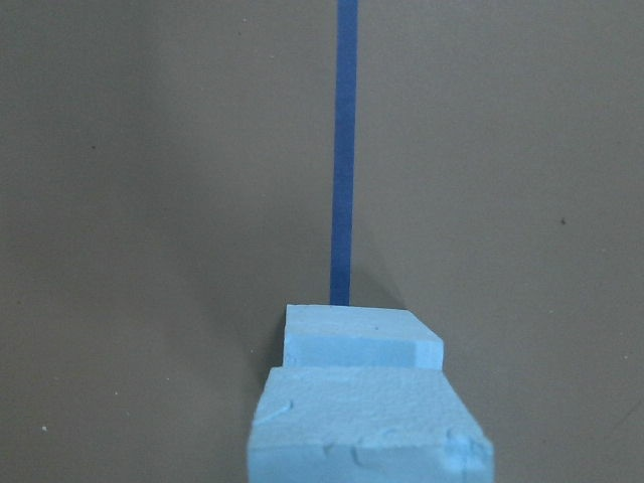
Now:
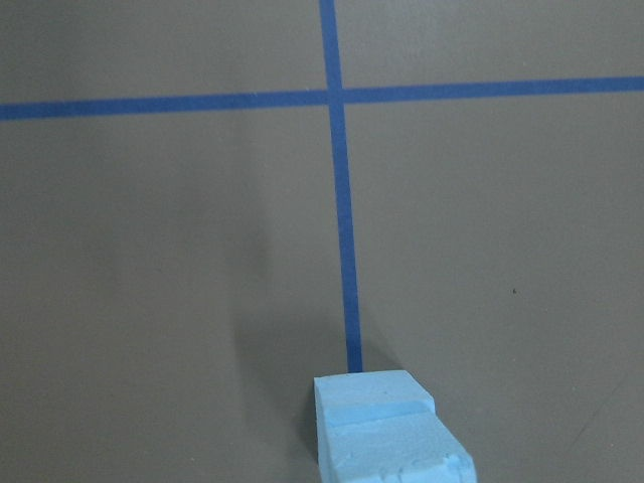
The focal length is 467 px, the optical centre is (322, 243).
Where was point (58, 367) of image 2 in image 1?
out of view
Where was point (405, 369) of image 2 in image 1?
[407, 309]
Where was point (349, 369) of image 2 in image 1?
[332, 300]
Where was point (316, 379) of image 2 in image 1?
[289, 307]
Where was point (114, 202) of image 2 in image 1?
[42, 48]
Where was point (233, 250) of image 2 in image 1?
[194, 127]
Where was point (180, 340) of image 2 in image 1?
[115, 239]
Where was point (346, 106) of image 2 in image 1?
out of view
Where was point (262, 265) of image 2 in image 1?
[230, 151]
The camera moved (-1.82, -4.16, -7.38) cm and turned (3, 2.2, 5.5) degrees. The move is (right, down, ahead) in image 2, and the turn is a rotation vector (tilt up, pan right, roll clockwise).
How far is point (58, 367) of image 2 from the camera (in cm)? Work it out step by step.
In image 1: out of view, so can't triangulate
Depth ~ 28.9 cm
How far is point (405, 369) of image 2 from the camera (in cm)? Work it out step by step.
In image 1: (407, 309)
Lens distortion: small
With the camera's turn undone = (407, 309) rotated by (-3, -2.2, -5.5) degrees = (396, 326)
Disparity in y = 326 - 369 = -43 px
Pixels from centre = 326 - 243 = 83 px
Depth = (focal length * move down - pixels from centre * move ahead) / disparity = (467 * (-4.16) - 83 * (-7.38)) / (-43) = (-1942.72 - (-612.54)) / (-43) = -1330.18 / (-43) = 30.9 cm
